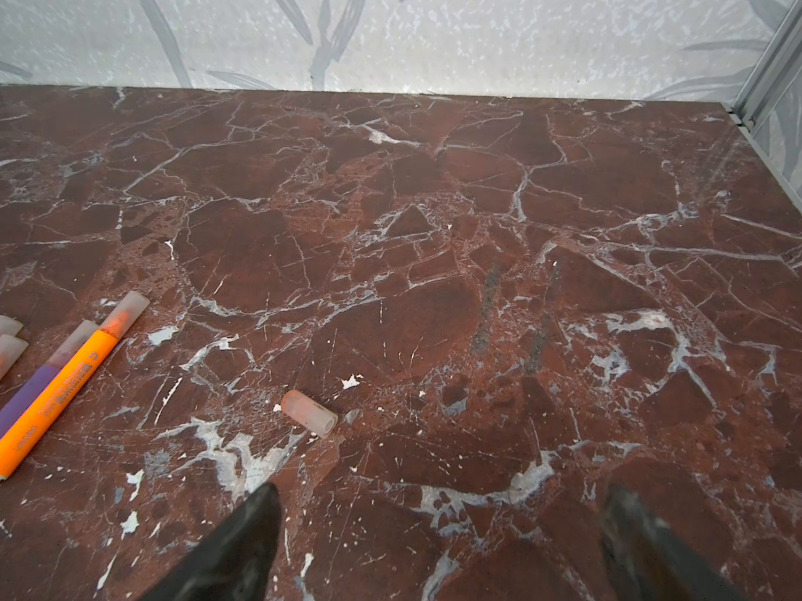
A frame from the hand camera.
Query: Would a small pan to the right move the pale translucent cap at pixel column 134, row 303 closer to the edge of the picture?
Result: yes
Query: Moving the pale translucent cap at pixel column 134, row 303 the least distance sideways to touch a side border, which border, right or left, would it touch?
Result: left
